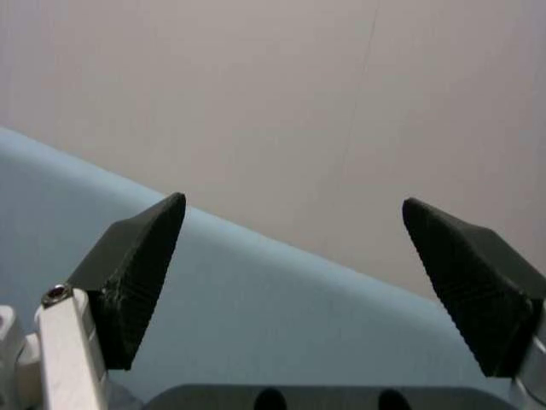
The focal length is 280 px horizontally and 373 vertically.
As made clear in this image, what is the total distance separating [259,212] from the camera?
32.13 inches

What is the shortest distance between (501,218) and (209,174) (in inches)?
32.44

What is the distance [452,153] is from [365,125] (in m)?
0.24

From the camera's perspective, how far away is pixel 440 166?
2.451 ft

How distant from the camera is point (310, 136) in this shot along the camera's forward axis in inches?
30.78

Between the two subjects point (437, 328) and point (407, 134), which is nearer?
point (437, 328)

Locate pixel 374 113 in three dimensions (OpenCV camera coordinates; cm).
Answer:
(28.6, -19.3, 75.5)

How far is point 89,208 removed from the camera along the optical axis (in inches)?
15.34

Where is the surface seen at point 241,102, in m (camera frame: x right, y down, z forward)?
(-0.081, -0.227, 0.804)

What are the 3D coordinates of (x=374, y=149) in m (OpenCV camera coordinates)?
(0.289, -0.121, 0.763)

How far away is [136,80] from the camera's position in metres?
0.83

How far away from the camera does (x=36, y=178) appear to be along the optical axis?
414mm

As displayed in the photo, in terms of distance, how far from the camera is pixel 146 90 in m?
0.83

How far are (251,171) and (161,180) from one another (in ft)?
0.93

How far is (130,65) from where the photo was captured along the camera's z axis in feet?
2.73

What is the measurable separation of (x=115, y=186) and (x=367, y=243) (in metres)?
0.65

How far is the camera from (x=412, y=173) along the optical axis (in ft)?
2.48

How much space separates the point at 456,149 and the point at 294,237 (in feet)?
1.56

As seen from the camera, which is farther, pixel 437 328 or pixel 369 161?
pixel 369 161

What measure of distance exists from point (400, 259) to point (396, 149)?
23.3 cm

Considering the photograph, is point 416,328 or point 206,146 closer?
point 416,328
